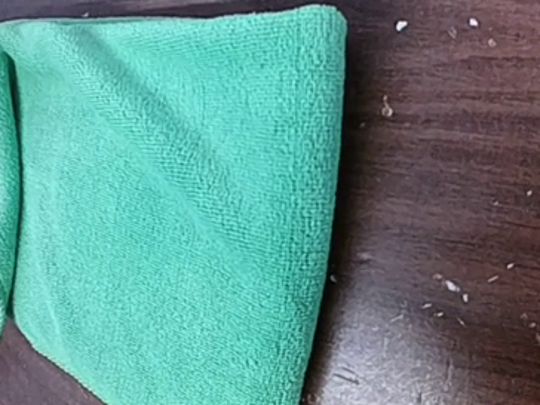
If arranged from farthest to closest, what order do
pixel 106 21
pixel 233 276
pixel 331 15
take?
pixel 106 21 > pixel 233 276 > pixel 331 15

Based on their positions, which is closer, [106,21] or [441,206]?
[441,206]

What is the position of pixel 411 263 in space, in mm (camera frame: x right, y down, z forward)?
(39, 17, 134)

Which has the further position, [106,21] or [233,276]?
[106,21]

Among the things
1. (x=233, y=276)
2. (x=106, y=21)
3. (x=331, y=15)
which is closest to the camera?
(x=331, y=15)

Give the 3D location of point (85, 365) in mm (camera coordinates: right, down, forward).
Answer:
(-77, 67, 192)

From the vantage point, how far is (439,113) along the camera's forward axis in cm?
13.0

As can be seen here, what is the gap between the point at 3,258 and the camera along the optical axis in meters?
0.224

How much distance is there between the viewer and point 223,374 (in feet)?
0.498

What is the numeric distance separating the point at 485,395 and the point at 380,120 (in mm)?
83

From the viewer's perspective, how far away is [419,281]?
0.133 metres

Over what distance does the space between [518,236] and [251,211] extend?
74 millimetres

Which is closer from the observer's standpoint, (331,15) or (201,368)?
(331,15)

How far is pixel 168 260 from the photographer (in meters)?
0.166

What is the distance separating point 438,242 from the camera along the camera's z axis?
13.0cm

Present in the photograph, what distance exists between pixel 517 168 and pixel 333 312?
0.067 meters

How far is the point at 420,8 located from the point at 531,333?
0.096 metres

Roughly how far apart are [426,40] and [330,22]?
0.030 meters

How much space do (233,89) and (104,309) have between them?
10.0 cm

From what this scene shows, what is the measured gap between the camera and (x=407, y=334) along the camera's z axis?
0.134 m

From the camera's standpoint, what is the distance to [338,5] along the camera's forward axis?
0.148 metres

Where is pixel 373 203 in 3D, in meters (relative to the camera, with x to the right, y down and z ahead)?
(0.029, 0.000, 0.141)

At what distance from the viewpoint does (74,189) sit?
0.637ft
